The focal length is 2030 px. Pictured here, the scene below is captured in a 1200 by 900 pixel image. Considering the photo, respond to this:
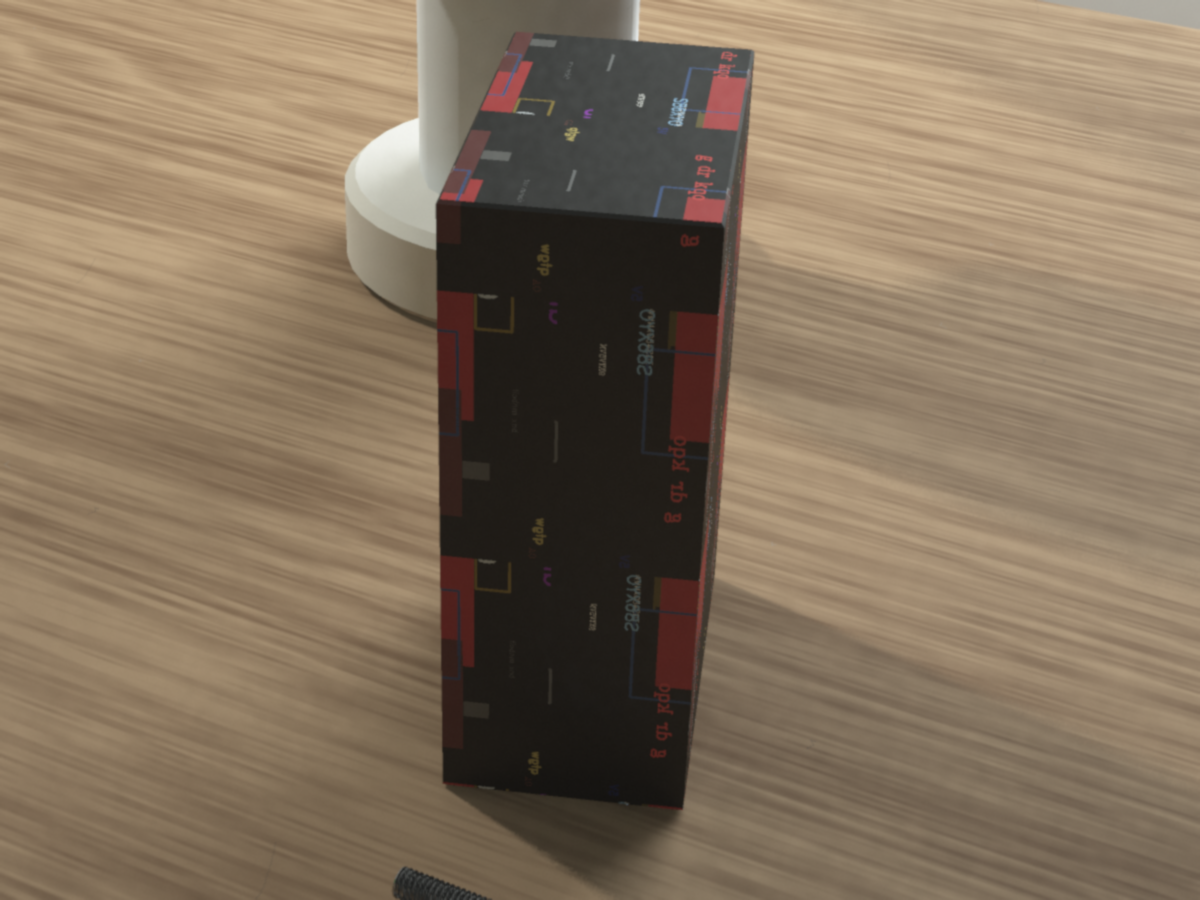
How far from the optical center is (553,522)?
1.525 ft

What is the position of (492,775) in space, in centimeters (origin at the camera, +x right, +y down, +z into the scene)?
(-2.7, 8.1, 50.8)

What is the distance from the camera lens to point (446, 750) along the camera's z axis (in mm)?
505

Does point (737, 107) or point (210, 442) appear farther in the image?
point (210, 442)

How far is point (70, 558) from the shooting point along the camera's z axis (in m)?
0.59

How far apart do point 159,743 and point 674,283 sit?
0.637ft

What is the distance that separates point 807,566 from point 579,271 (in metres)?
0.19

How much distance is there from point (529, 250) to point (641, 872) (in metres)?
0.16

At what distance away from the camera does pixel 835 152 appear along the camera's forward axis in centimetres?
85.5

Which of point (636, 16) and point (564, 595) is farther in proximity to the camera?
point (636, 16)

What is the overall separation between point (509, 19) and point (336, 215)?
144mm

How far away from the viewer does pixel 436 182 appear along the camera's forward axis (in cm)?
72.4

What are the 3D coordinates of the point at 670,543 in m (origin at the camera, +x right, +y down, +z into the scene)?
(0.016, 0.021, 0.464)

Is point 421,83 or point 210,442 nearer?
point 210,442

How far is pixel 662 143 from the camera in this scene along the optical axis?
45.4 cm

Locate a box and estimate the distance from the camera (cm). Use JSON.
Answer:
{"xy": [585, 411], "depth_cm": 44.8}

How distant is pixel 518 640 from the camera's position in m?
0.48

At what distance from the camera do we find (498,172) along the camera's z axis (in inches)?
17.26
